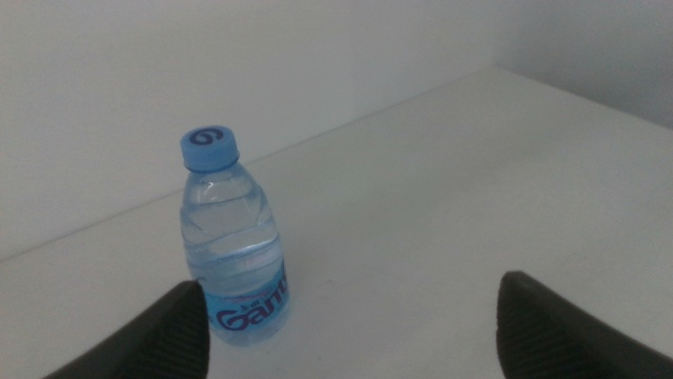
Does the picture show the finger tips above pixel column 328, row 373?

yes

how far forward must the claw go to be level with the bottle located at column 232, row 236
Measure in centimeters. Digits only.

15.9

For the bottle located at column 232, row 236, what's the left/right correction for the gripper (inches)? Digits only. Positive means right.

-2.6

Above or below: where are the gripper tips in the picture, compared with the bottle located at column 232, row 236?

below

